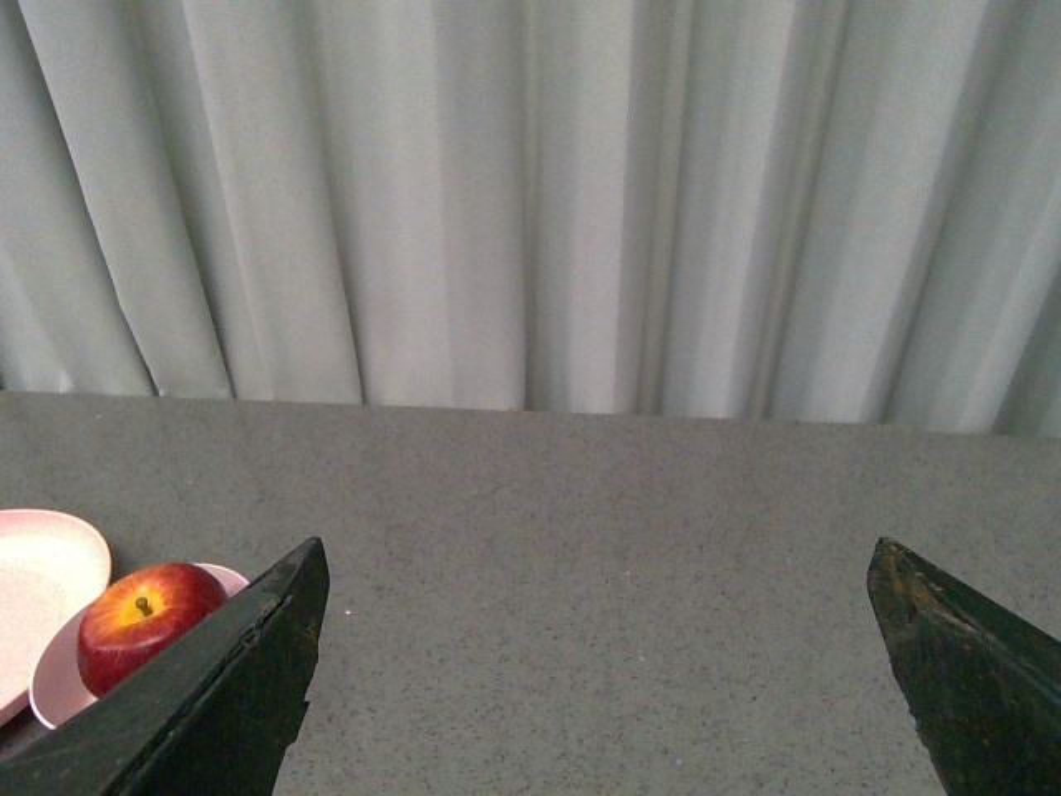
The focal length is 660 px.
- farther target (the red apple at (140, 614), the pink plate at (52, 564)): pink plate
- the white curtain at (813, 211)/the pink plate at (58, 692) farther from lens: white curtain
